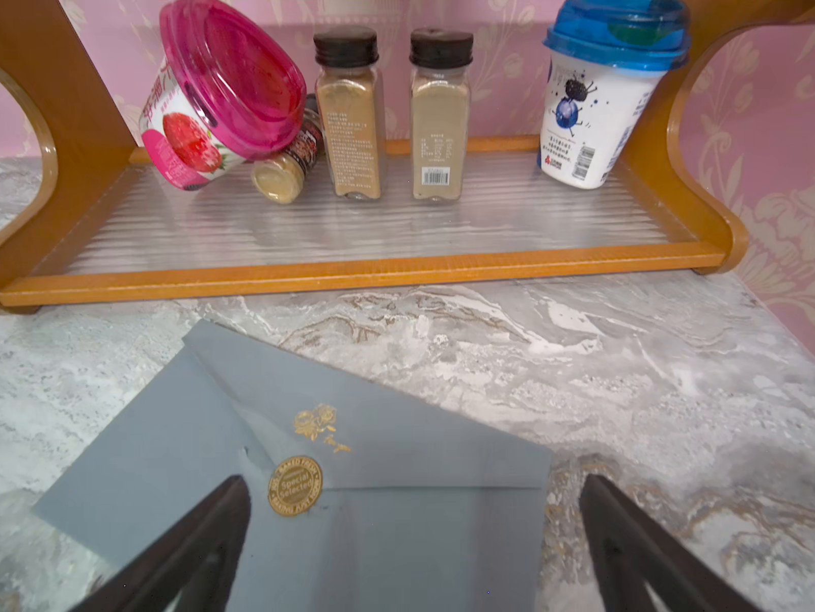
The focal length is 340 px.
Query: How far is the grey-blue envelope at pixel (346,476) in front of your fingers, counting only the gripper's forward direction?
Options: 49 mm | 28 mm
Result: 49 mm
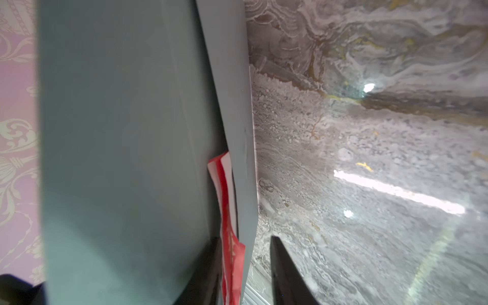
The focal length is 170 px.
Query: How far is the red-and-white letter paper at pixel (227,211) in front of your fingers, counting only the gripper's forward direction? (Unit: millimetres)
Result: 9 mm
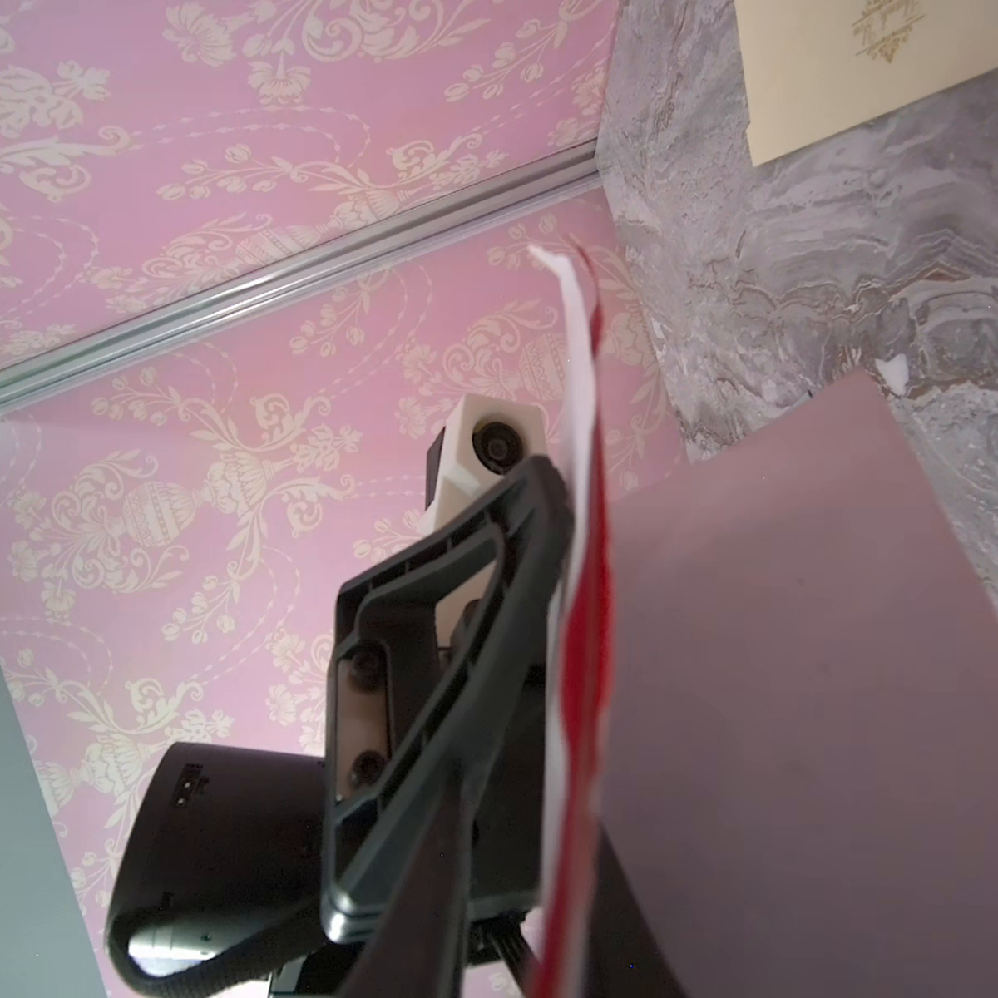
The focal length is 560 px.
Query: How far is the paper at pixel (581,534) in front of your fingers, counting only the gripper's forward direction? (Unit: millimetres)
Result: 15 mm
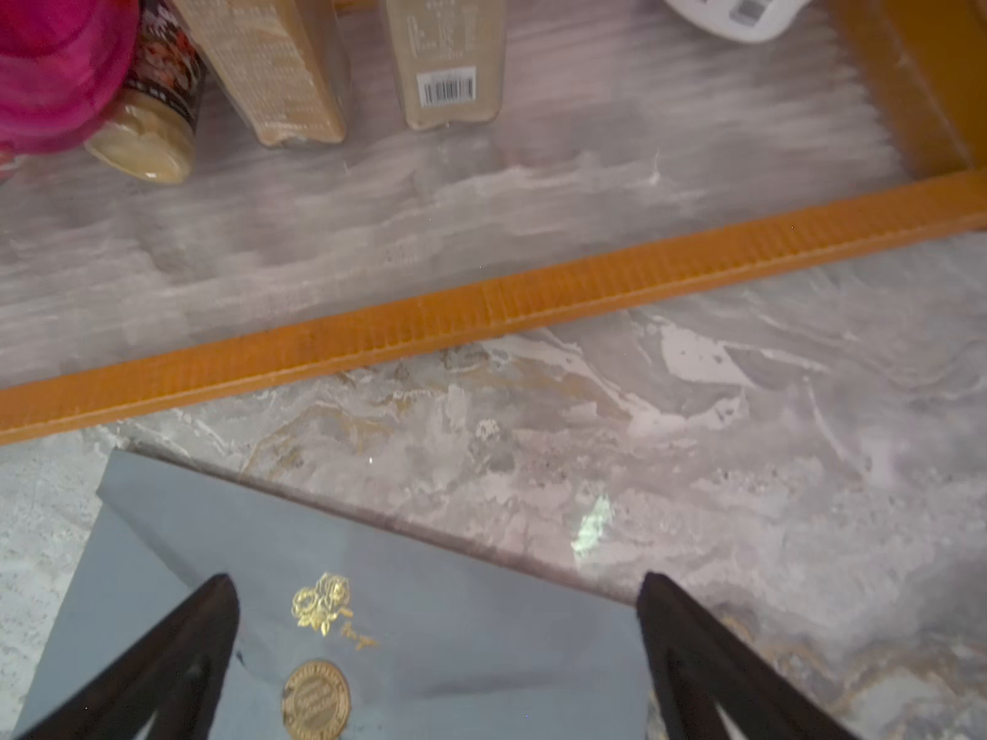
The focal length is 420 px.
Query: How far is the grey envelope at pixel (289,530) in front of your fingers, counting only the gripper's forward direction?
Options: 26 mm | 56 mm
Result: 56 mm
